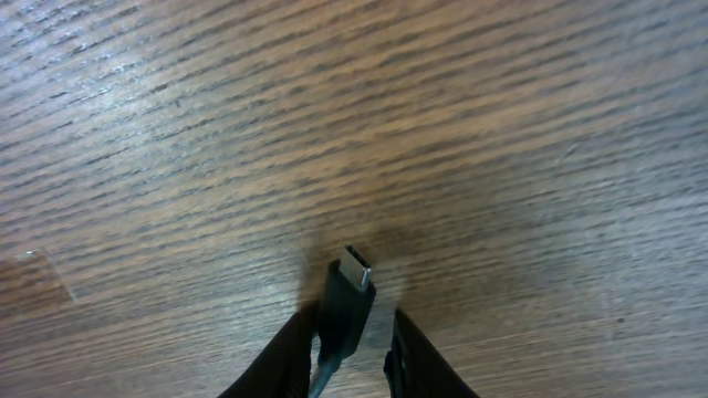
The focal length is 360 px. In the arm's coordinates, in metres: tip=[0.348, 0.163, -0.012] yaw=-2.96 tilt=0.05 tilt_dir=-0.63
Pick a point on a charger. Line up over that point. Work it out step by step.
Charger: pixel (347, 301)
Going straight down, the gripper lands at: (349, 329)
Error right in the picture ≈ -0.001 m
Error up in the picture ≈ 0.012 m
Picture right, in the arm's axes = (cos(yaw), sin(yaw)) = (cos(-2.96), sin(-2.96)) = (-0.984, -0.181)
Picture up, in the arm's axes = (-sin(yaw), cos(yaw)) = (0.181, -0.984)
Move = error right × picture right + error up × picture up = -0.001 × (-0.984, -0.181) + 0.012 × (0.181, -0.984) = (0.003, -0.012) m
Target = tip + move = (0.348, 0.163) + (0.003, -0.012) = (0.351, 0.151) m
Distance to move = √(0.003² + (-0.012)²) = 0.012 m
Lined up before the move (within 0.02 m)? 0.012 < 0.02, so yes
